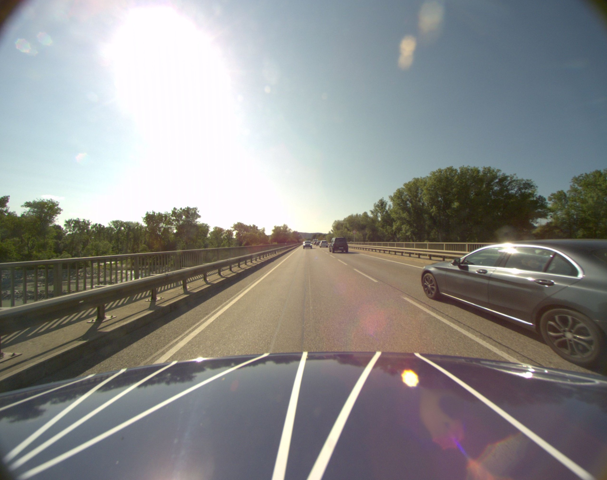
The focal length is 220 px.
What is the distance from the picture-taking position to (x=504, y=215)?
2865 inches

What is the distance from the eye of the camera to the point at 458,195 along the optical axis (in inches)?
2958

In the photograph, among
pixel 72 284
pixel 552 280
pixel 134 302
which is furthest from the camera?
pixel 72 284

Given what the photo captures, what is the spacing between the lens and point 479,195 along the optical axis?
70090mm

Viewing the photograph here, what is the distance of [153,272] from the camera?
688 centimetres

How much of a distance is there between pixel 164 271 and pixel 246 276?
12.7ft

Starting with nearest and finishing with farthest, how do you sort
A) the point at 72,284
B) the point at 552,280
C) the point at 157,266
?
the point at 552,280 < the point at 72,284 < the point at 157,266

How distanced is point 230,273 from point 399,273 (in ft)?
25.6

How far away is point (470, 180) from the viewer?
245 ft

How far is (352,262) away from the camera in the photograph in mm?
15174

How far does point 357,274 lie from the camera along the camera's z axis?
10.0m

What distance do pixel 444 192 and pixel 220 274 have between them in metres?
90.6

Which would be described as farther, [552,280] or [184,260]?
[184,260]

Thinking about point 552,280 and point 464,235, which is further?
point 464,235

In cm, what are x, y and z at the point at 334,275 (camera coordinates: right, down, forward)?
(143, 168, 1003)

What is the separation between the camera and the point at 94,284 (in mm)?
4973

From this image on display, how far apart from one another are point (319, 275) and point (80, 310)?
7.97 meters

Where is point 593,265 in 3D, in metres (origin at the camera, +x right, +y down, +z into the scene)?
(3.22, 0.28, 2.38)

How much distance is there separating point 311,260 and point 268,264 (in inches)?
146

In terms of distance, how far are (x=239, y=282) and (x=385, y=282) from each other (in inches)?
231

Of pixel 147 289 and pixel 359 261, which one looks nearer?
pixel 147 289

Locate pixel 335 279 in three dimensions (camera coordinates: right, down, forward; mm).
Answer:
(1346, 1664, 9039)

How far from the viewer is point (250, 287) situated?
8125 millimetres
